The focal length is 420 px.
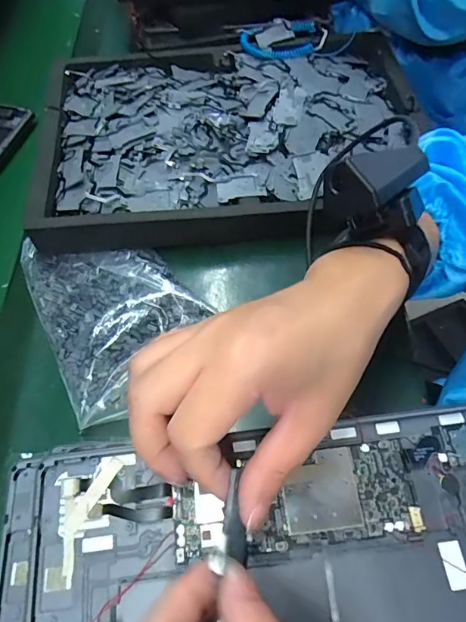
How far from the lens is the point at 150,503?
0.216 m

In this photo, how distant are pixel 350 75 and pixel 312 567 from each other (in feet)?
1.739

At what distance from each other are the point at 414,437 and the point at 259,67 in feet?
1.577

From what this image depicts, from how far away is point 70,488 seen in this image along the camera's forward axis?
0.221 metres

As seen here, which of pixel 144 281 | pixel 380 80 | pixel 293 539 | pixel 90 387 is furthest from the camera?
pixel 380 80

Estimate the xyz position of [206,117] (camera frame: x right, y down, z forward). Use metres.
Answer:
(-0.028, -0.210, 0.461)

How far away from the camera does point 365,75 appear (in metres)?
0.529

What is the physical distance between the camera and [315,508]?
0.216m

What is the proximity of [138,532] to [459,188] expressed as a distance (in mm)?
281

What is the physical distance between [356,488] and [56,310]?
0.999 ft

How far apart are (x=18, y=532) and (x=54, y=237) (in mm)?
264

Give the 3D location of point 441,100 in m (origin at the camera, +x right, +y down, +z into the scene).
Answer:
(0.323, -0.326, 0.655)

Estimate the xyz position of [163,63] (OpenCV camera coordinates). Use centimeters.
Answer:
(-8.9, -31.8, 54.2)

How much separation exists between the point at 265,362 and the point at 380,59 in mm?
523

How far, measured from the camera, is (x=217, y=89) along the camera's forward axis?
0.507 meters

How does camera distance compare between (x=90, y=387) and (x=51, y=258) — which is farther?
(x=51, y=258)

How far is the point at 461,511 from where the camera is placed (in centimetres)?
21.6

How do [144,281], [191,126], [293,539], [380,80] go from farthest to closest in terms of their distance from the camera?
[380,80]
[191,126]
[144,281]
[293,539]

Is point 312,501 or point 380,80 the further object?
point 380,80

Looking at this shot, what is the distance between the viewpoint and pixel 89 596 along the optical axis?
0.202 m

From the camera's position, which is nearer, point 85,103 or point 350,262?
point 350,262

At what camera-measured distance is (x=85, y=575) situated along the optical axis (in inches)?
8.11

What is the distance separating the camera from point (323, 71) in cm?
52.1
